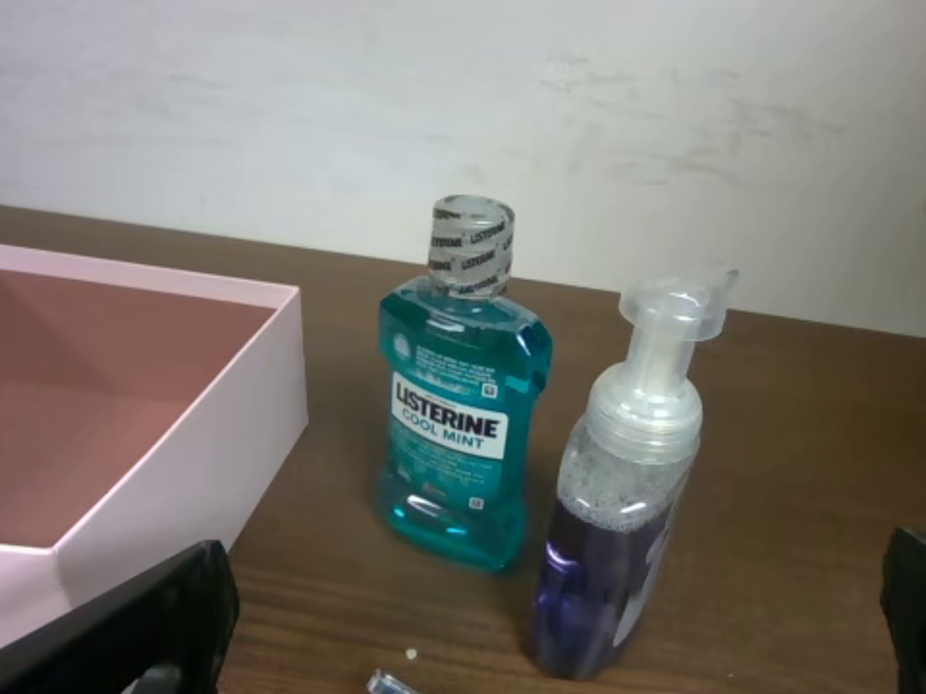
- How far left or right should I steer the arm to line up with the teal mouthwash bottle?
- 2.8 cm to the left
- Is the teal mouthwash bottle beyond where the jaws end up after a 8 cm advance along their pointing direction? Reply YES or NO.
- YES
